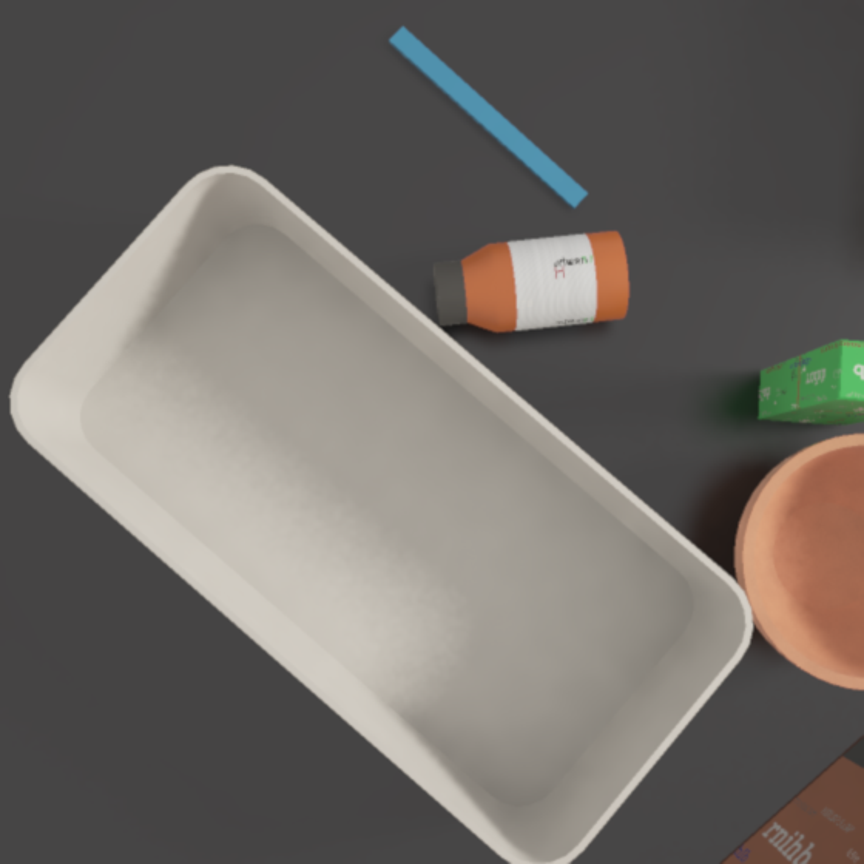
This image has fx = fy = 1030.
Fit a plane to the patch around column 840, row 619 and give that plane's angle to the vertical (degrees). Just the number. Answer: 50
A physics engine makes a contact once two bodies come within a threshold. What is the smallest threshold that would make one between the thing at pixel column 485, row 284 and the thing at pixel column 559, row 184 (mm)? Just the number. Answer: 23
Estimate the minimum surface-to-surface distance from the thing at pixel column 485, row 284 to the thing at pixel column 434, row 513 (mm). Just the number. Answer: 10
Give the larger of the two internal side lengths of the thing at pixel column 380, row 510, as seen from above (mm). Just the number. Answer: 298
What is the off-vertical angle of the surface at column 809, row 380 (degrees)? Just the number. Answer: 0
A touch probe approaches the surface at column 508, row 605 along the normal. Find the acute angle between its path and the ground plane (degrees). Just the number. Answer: 90
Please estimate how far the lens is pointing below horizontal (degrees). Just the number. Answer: 86
